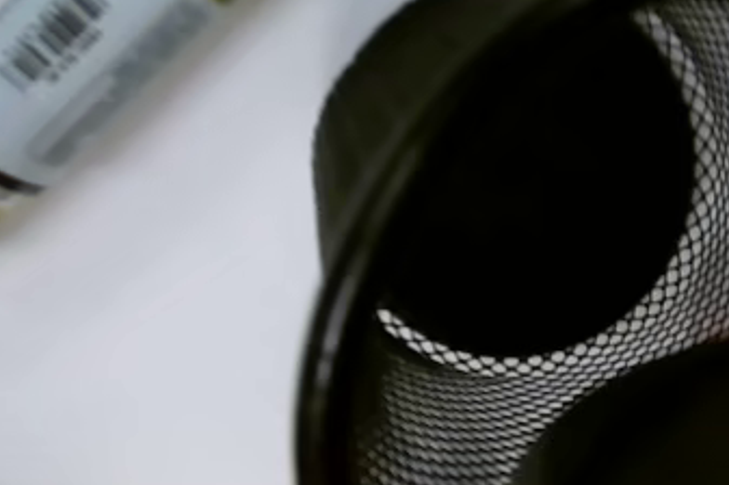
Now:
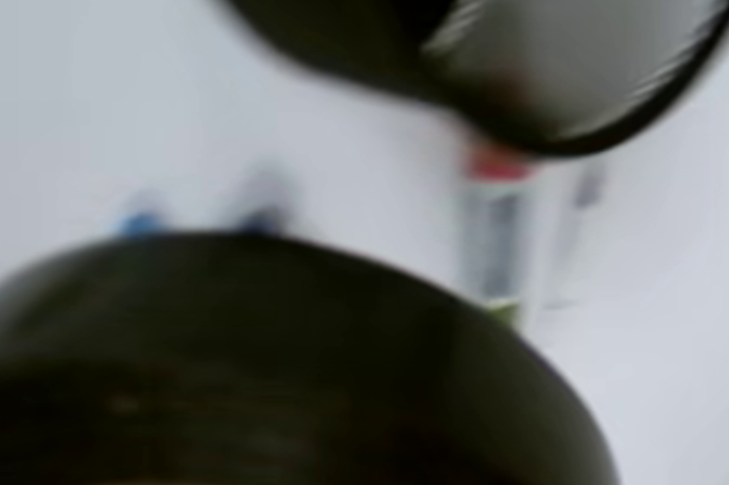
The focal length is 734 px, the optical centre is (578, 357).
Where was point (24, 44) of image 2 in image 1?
[232, 372]
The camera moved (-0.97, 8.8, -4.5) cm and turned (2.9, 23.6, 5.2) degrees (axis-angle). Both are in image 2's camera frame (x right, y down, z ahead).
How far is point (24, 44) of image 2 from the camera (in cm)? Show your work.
Match in image 1: (232, 372)
Lens distortion: small
Without the rotation = (232, 372) rotated by (-2.9, -23.6, -5.2) degrees = (-258, 483)
Shift in y = 483 - 44 = 439 px
Pixels from centre = 483 - 357 = 126 px
Depth = (focal length * move down - pixels from centre * move ahead) / shift = (734 * 8.8 - 126 * (-4.5)) / 439 = (6459.2 - (-567)) / 439 = 7026.2 / 439 = 16.0 cm
